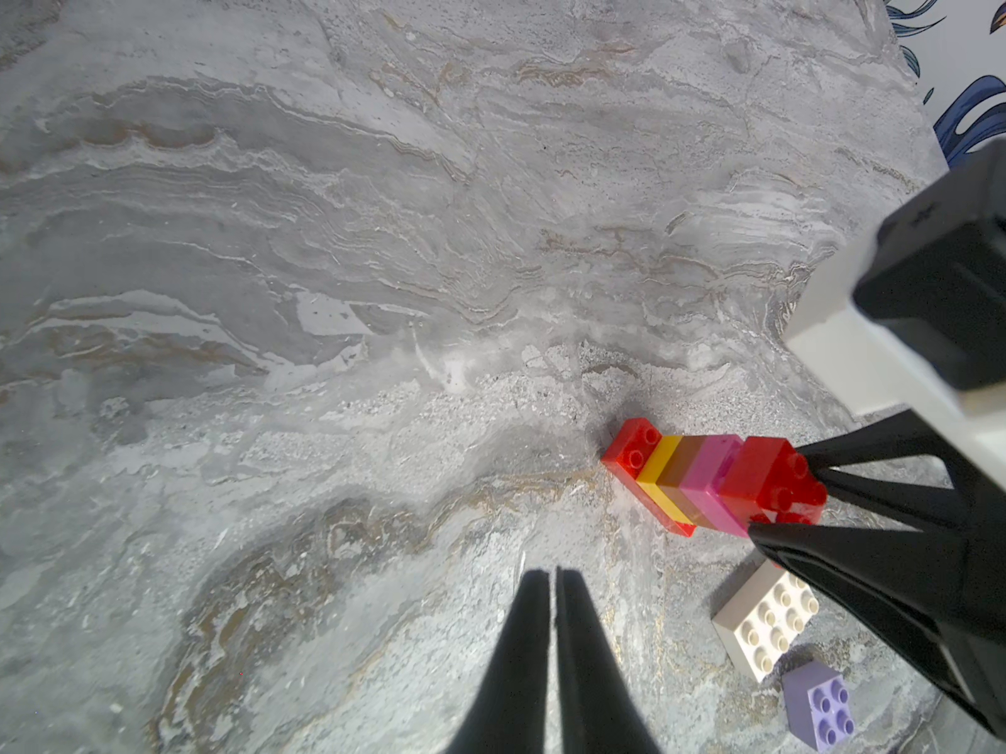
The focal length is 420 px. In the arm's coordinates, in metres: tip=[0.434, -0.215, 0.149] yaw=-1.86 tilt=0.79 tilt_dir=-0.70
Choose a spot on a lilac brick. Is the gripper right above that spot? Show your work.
Lilac brick: pixel (813, 687)
Spot straight below the gripper: (457, 525)
Gap right in the image ~ 0.217 m
Gap up in the image ~ -0.095 m
Image right, in the arm's axes = (cos(yaw), sin(yaw)) = (cos(-1.86), sin(-1.86)) = (-0.285, -0.958)
Image up, in the arm's axes = (-sin(yaw), cos(yaw)) = (0.958, -0.285)
Move = gap right * image right + gap up * image up = 0.217 * (-0.285, -0.958) + (-0.095) * (0.958, -0.285) = (-0.153, -0.181) m
Target = tip + move = (0.434, -0.215) + (-0.153, -0.181) = (0.281, -0.396) m
Length of the move = sqrt((-0.153)**2 + (-0.181)**2) = 0.237 m
Lined up (within 0.02 m)? 0.237 >= 0.02, so no
